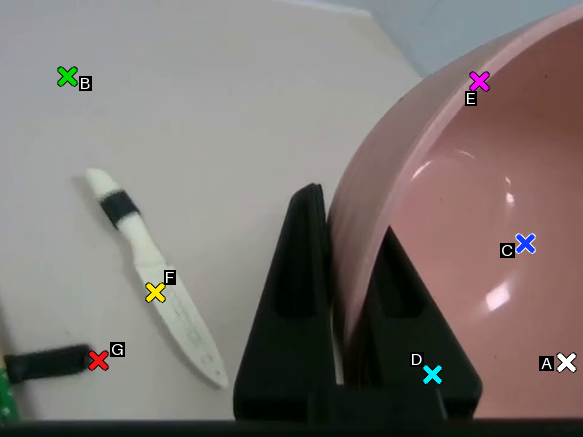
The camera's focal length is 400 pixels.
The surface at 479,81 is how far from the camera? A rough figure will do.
8 cm
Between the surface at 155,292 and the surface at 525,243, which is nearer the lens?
The surface at 525,243
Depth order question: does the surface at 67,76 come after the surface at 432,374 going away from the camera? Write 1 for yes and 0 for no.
1
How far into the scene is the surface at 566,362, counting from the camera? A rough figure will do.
15 cm
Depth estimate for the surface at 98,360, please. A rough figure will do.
26 cm
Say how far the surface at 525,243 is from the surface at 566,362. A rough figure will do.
5 cm
